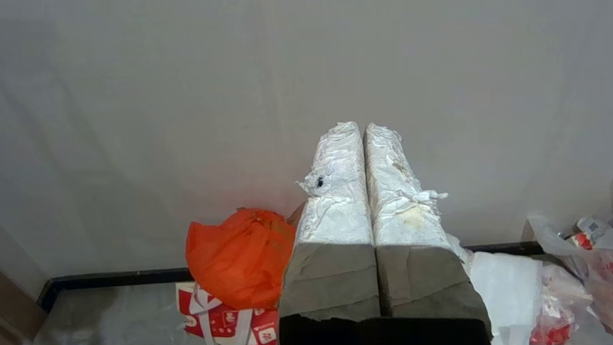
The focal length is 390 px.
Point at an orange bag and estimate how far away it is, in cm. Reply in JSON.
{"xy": [238, 250], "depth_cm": 69.3}
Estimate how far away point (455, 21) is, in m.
0.580
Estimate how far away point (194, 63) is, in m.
0.609
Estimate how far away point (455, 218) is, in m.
0.887
